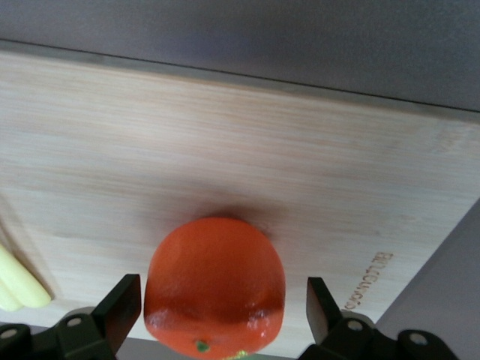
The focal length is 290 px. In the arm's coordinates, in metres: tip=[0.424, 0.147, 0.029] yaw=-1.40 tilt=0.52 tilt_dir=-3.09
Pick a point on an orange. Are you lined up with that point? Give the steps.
Orange: pixel (215, 290)
Spot straight below the gripper: (228, 260)
Offset right in the picture ≈ 0.001 m
Offset up in the picture ≈ 0.036 m, after correcting for the viewing angle (in raw pixels, the point is below the landing spot)
Picture right, in the arm's axes = (cos(yaw), sin(yaw)) = (cos(-1.40), sin(-1.40)) = (0.170, -0.985)
Picture up, in the arm's axes = (-sin(yaw), cos(yaw)) = (0.985, 0.170)
Move = offset right * picture right + offset up * picture up = 0.001 * (0.170, -0.985) + 0.036 * (0.985, 0.170) = (0.036, 0.005) m
New position = tip + move = (0.424, 0.147) + (0.036, 0.005) = (0.460, 0.152) m
Distance to move = sqrt(0.036^2 + 0.005^2) = 0.036 m
Lined up (within 0.02 m)? 0.036 >= 0.02, so no
